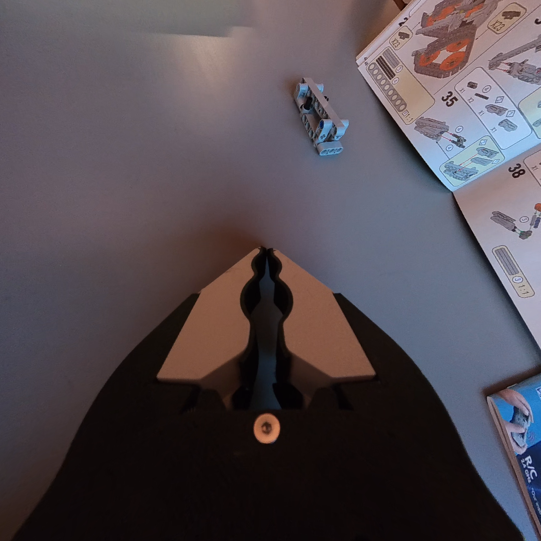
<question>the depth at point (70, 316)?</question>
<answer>11.8 centimetres</answer>
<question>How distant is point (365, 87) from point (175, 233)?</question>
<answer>25.3 centimetres</answer>
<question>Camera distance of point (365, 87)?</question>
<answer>24.1 centimetres</answer>
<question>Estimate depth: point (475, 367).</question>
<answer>17.4 centimetres</answer>
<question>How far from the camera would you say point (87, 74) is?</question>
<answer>16.1 centimetres</answer>
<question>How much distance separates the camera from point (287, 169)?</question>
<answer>18.3 centimetres</answer>
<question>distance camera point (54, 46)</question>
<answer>16.0 centimetres</answer>
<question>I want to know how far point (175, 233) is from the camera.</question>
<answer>14.5 centimetres</answer>
